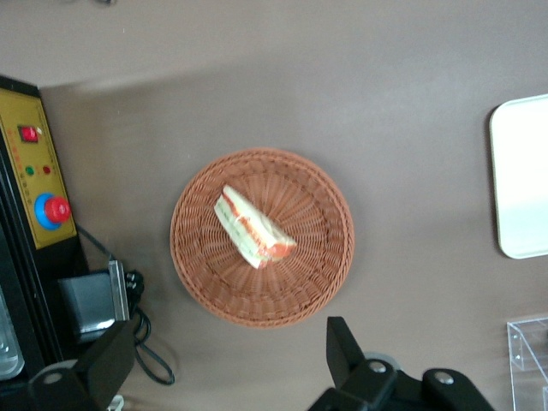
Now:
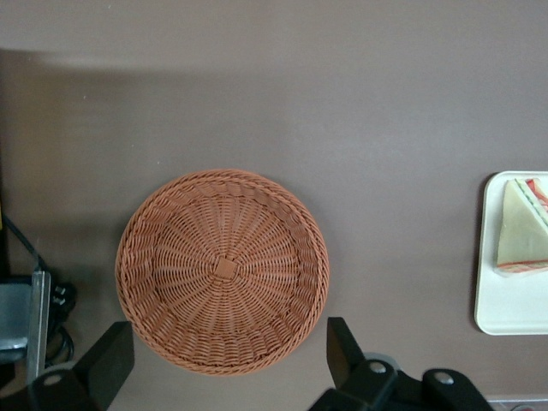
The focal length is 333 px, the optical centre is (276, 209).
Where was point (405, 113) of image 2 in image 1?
[400, 67]
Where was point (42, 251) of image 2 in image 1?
[110, 247]
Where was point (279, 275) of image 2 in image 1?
[310, 234]
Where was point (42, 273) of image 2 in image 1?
[115, 262]
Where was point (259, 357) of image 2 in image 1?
[304, 307]
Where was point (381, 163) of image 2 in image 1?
[385, 117]
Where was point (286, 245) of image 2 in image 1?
[311, 207]
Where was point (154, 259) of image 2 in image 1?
[201, 239]
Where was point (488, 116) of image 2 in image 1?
[482, 52]
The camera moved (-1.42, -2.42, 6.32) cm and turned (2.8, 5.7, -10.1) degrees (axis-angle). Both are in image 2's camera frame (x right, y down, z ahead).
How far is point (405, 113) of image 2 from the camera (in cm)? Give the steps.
Match in image 1: (400, 67)
Lens distortion: small
With the camera's turn undone = (400, 67) rotated by (-2.8, -5.7, 10.1) degrees = (382, 110)
Shift in x = 382 - 405 = -23 px
Pixels from centre = 382 - 276 = 106 px
Depth = (focal length * move right - pixels from centre * move ahead) / shift = (333 * (-1.42) - 106 * 6.32) / (-23) = (-472.86 - 669.92) / (-23) = -1142.78 / (-23) = 49.7 cm
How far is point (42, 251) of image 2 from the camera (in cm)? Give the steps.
Match in image 1: (110, 247)
Lens distortion: small
With the camera's turn undone = (110, 247) rotated by (-2.8, -5.7, 10.1) degrees = (60, 232)
Shift in y = 232 - 251 = -19 px
Pixels from centre = 232 - 209 = 23 px
Depth = (focal length * move down - pixels from centre * move ahead) / shift = (333 * (-2.42) - 23 * 6.32) / (-19) = (-805.86 - 145.36) / (-19) = -951.22 / (-19) = 50.1 cm
